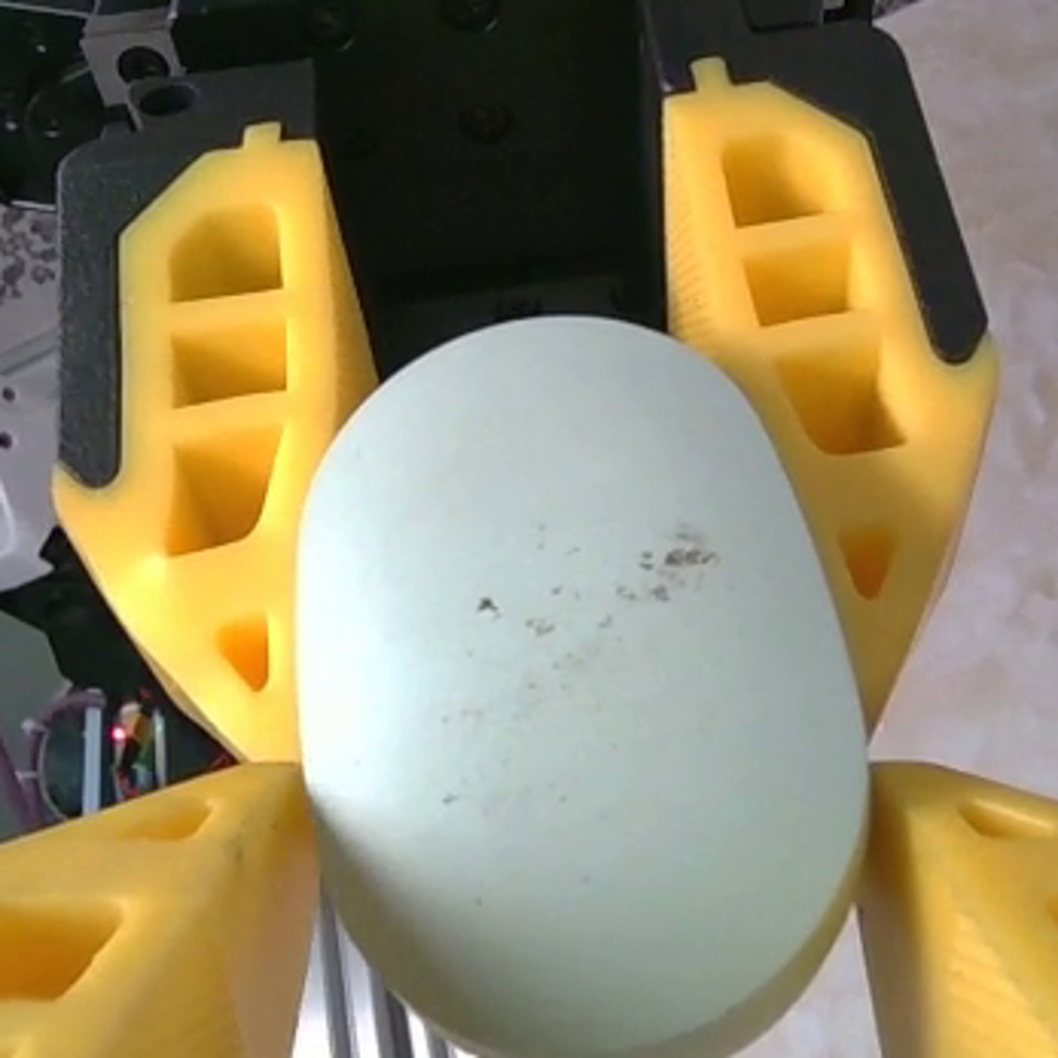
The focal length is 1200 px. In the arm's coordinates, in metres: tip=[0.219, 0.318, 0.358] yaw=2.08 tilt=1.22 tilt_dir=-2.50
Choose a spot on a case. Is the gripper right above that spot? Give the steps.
Case: pixel (580, 693)
Where the gripper would land: (588, 822)
Offset right in the image ≈ 0.005 m
Offset up in the image ≈ 0.002 m
Image right, in the arm's axes = (cos(yaw), sin(yaw)) = (cos(2.08), sin(2.08)) = (-0.487, 0.873)
Image up, in the arm's axes = (-sin(yaw), cos(yaw)) = (-0.873, -0.487)
Move = offset right × image right + offset up × image up = 0.005 × (-0.487, 0.873) + 0.002 × (-0.873, -0.487) = (-0.004, 0.003) m
New position = tip + move = (0.219, 0.318) + (-0.004, 0.003) = (0.215, 0.321) m
Length of the move = √((-0.004)² + 0.003²) = 0.005 m
Lined up (within 0.02 m)? 0.005 < 0.02, so yes
